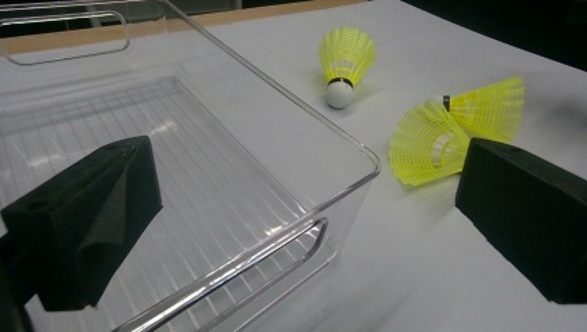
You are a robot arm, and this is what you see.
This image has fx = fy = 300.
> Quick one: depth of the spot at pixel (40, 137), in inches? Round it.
9
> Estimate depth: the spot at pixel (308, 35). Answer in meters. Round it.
0.44
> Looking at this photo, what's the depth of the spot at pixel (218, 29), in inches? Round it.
16
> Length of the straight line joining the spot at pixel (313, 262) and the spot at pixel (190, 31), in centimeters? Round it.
19
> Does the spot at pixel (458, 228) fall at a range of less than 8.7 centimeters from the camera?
nope
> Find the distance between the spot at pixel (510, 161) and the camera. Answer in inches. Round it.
3
